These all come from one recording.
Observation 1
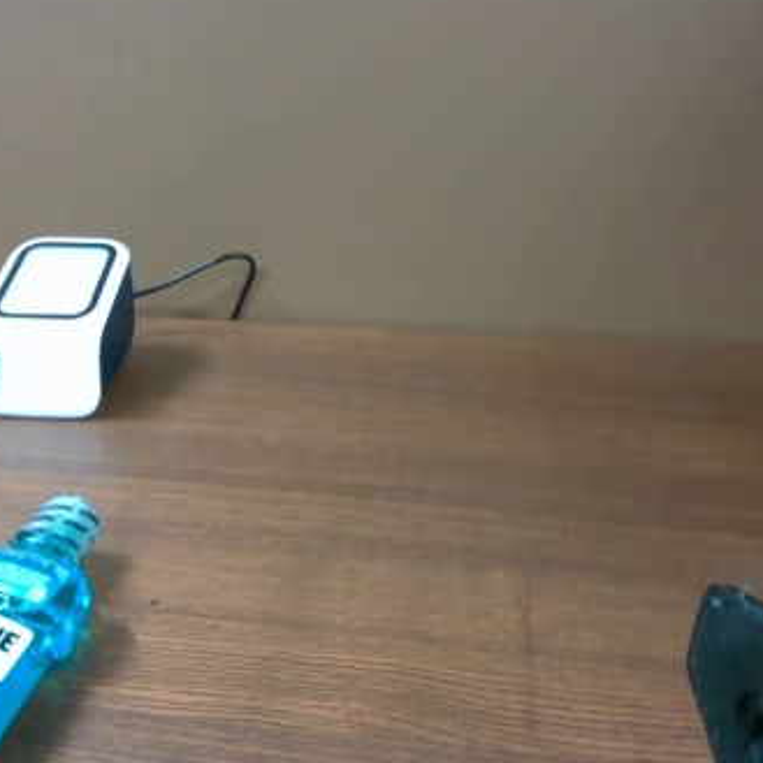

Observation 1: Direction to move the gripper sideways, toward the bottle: left.
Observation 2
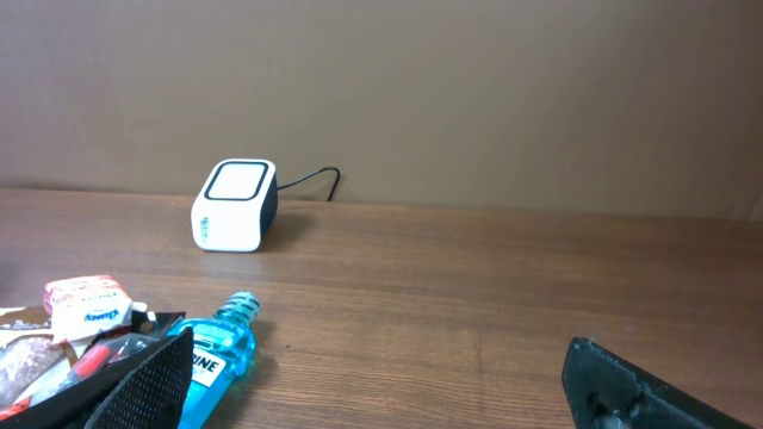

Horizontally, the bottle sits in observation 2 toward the left.
